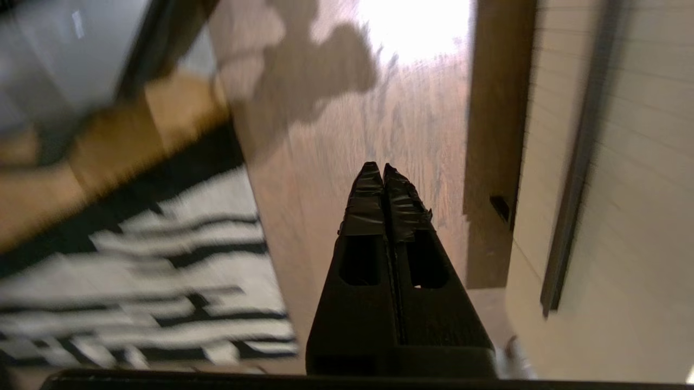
Tell me how far into the scene the spot at pixel column 148, row 160 sits, measured from the camera. No need to be exact. Reply in plain English.

From the lens, the spot at pixel column 148, row 160 is about 618 millimetres away.

Tell me whether the spot at pixel column 618, row 317 is closer to the camera than the spot at pixel column 248, row 202.

Yep.

Along the viewing direction, how far away is the spot at pixel column 276, row 119? No need to be exact. Reply in plain English.

Along the camera's viewing axis, the spot at pixel column 276, row 119 is 586 millimetres out.

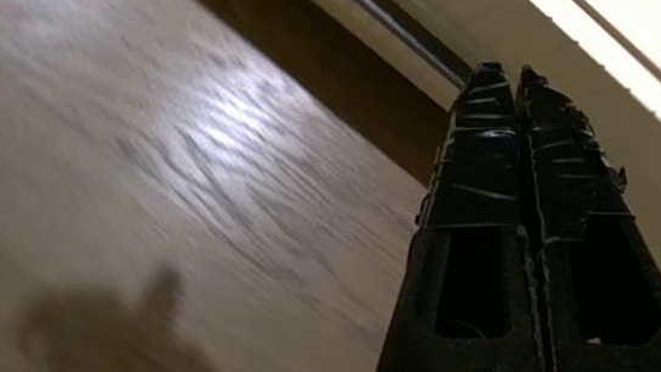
Tell me how far into the scene the spot at pixel column 214, row 106 sits, measured from the camera. No need to be exact. Reply in plain English.

From the lens, the spot at pixel column 214, row 106 is about 815 millimetres away.

Along the viewing direction, how far away is the spot at pixel column 63, row 108? No need to be exact. Reply in plain English.

Along the camera's viewing axis, the spot at pixel column 63, row 108 is 795 millimetres out.

